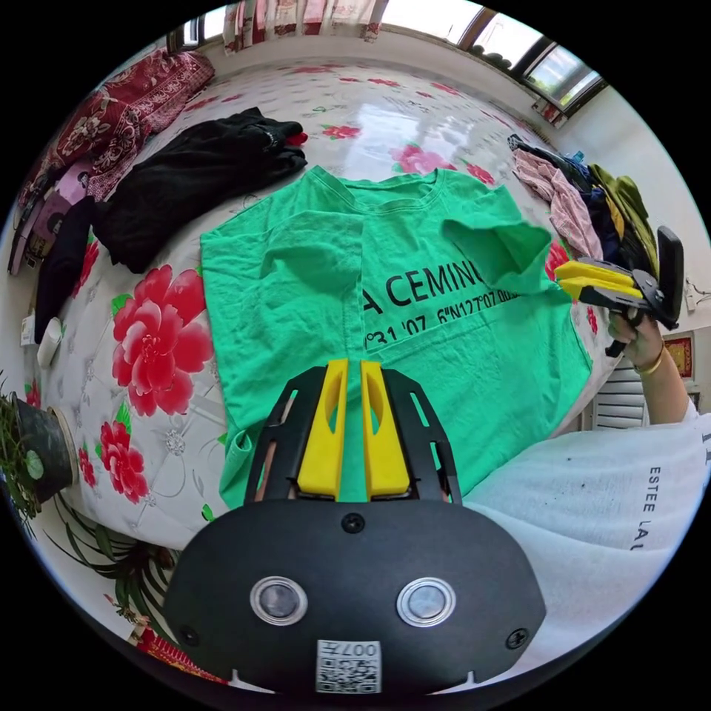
1. distance from camera to the point at (291,481) in cm?
6.2
2. From the camera's viewpoint, is the point at (436,297) closer in than the point at (301,224)?
no
3. Depth reading at the point at (422,272) in cm?
30.4
4. Which is nearest the camera out of the point at (264,280) and the point at (236,417)?
point at (236,417)
5. How far into the scene is the point at (498,457), counting from the camera in cm?
28.6
